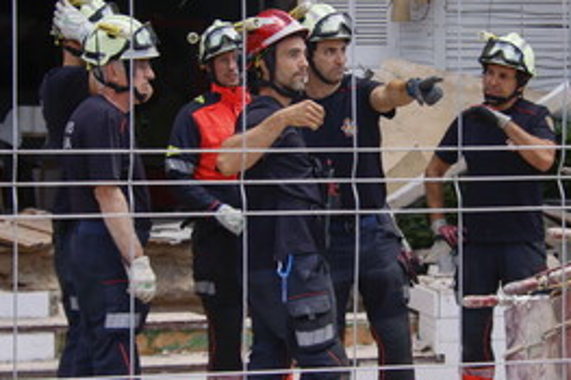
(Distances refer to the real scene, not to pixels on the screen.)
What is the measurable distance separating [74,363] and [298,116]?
5.42ft

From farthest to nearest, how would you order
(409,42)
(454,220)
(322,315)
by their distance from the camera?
1. (409,42)
2. (454,220)
3. (322,315)

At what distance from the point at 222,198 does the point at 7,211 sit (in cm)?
573

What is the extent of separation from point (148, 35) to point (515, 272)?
193 cm

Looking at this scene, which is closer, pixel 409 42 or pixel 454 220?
pixel 454 220

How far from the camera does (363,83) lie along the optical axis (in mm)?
6410

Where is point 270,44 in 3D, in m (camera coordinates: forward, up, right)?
(5.81, 0.57, -0.06)

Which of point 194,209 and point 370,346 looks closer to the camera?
point 194,209

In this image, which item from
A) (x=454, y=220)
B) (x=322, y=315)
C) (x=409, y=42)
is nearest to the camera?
(x=322, y=315)

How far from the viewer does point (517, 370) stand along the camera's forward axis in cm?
596

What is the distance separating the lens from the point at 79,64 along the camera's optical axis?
22.1ft

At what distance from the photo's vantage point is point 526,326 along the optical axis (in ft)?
19.4

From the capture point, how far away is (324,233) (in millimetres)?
6060

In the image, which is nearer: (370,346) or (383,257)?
(383,257)

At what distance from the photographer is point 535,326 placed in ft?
19.2

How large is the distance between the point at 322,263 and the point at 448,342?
9.15 feet

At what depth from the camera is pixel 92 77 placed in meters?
6.11

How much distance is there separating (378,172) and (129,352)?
1495 mm

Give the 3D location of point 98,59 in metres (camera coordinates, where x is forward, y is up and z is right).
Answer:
(5.93, 0.51, -0.74)

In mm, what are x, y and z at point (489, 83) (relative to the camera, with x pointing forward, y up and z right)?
(6589, 472, 906)

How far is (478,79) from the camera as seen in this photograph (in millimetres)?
10264

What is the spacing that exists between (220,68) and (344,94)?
58 centimetres

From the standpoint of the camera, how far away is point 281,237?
5.61 metres
